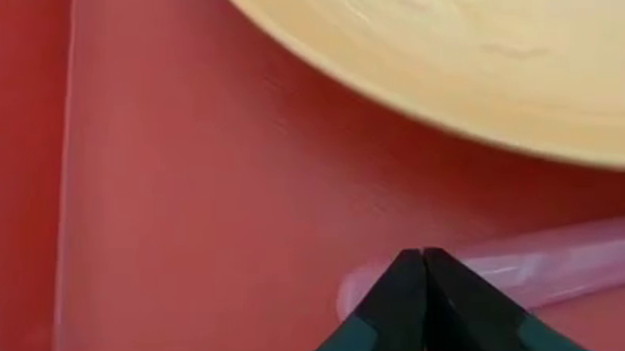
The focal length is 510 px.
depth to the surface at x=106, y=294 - 12.6 cm
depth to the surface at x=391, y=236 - 12.0 cm
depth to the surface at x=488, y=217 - 11.6 cm
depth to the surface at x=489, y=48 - 12.0 cm
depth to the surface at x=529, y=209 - 11.4 cm
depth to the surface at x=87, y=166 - 13.8 cm
